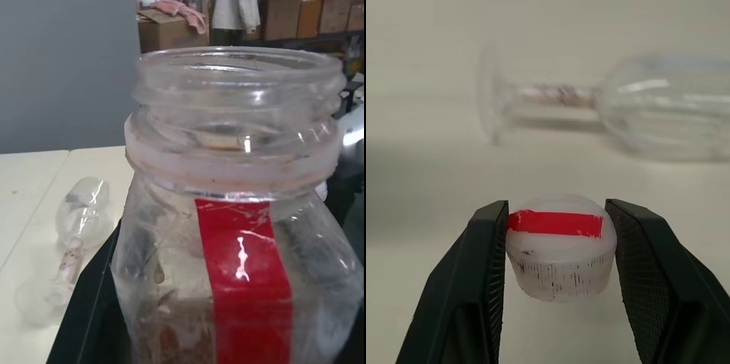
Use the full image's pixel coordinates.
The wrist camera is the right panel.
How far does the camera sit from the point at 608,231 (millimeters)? 85
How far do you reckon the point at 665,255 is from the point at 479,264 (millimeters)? 41
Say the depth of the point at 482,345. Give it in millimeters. 62
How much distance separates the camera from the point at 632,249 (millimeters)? 80
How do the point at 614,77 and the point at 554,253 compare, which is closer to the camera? point at 554,253
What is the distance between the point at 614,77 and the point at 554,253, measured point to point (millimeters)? 171
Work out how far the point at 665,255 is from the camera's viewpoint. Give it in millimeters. 67
